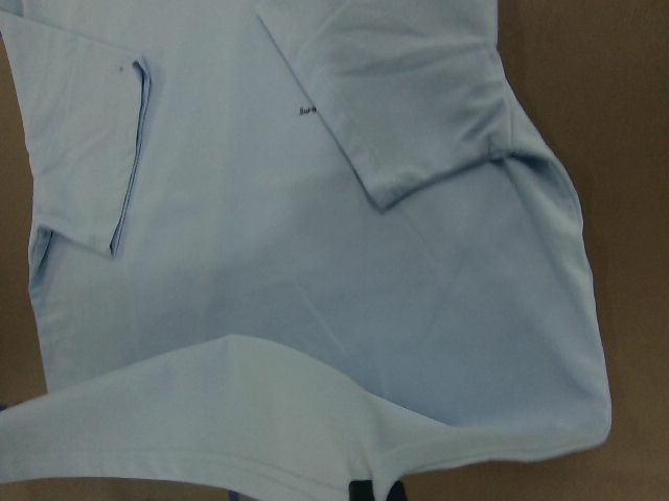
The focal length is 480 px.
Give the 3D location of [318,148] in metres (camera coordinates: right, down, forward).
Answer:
(-0.013, -0.073, 0.353)

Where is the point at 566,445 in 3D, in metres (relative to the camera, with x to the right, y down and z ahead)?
(0.141, 0.121, 0.297)

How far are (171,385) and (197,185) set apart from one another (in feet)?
0.623

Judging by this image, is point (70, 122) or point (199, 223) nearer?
point (199, 223)

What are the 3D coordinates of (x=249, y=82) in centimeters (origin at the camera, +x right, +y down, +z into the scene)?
(-6.6, -12.8, 37.1)

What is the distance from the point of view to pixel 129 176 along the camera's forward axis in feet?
1.405

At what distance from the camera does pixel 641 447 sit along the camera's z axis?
0.285 meters

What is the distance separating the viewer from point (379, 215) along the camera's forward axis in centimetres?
33.8

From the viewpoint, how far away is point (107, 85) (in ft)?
1.410

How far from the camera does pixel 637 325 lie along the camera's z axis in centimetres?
28.1

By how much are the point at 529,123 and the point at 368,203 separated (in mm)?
114

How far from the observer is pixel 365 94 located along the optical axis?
1.096 feet

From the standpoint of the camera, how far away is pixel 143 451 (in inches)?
9.80

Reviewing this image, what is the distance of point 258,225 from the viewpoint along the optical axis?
1.244 ft

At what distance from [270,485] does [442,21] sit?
0.941 ft

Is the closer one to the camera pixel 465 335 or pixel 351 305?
pixel 465 335

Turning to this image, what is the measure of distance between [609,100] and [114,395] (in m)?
0.325

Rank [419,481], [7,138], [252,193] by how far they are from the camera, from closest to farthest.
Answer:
[419,481], [252,193], [7,138]

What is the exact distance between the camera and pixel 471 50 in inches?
12.01

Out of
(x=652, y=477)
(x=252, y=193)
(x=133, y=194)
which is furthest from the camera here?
(x=133, y=194)

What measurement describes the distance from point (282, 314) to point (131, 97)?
232 mm

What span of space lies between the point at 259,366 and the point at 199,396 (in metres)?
0.037

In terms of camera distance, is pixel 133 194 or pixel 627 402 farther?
pixel 133 194
